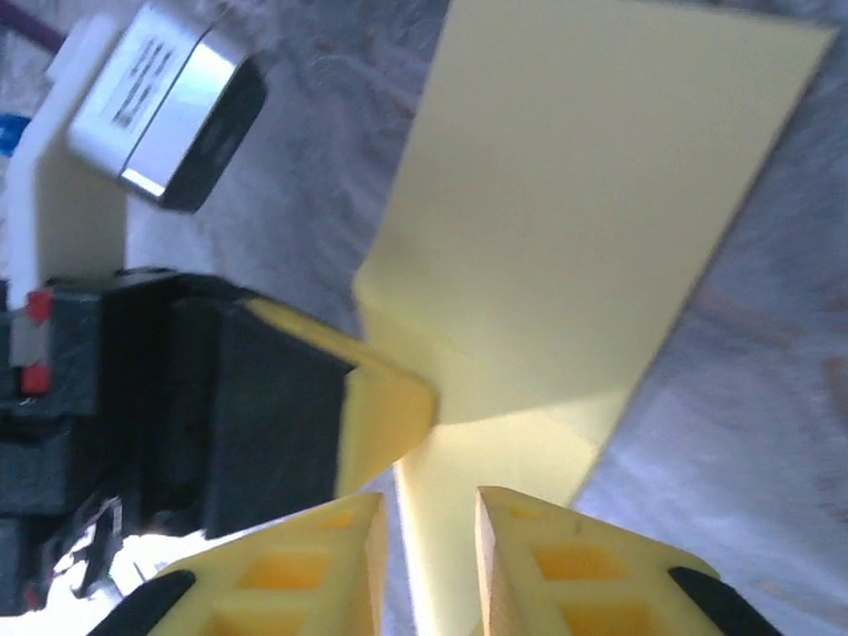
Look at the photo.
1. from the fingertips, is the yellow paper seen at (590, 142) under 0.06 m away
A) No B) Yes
A)
